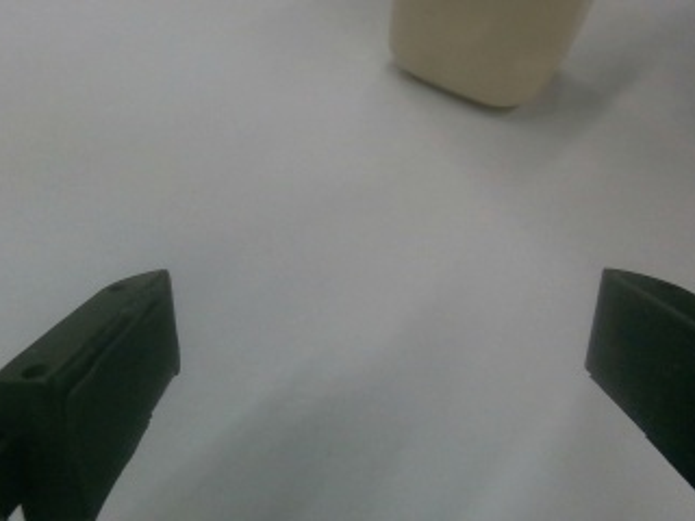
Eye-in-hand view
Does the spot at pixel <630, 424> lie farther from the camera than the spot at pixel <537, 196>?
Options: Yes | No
No
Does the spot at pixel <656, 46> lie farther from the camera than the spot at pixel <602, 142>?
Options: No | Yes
Yes
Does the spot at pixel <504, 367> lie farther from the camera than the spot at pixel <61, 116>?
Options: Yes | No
No
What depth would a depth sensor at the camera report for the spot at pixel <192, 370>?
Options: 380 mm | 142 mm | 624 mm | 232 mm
142 mm
